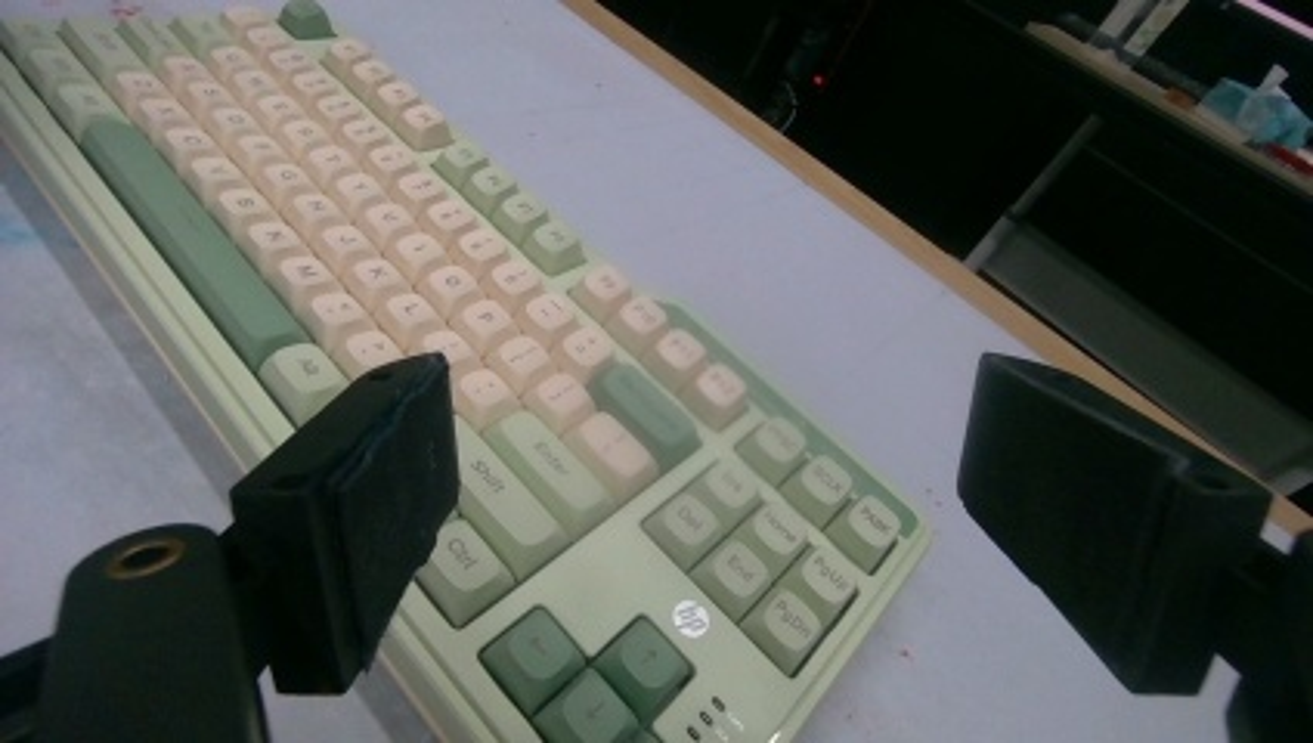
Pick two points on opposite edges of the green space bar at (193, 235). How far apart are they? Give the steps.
Real size ≈ 1.7 cm
Edges: (165, 258), (211, 221)
Size in pixels = √((211 - 165)² + (258 - 221)²) = 59 px
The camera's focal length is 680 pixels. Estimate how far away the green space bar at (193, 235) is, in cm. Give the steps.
Distance from the camera = focal length × real size / size in pixels = 680 × 1.7 / 59 = 19.6 cm
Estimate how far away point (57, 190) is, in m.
0.216
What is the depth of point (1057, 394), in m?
0.081
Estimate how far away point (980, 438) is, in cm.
9.4
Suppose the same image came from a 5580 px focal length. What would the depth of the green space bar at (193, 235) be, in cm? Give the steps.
Distance from the camera = focal length × real size / size in pixels = 5580 × 1.7 / 59 = 160.8 cm
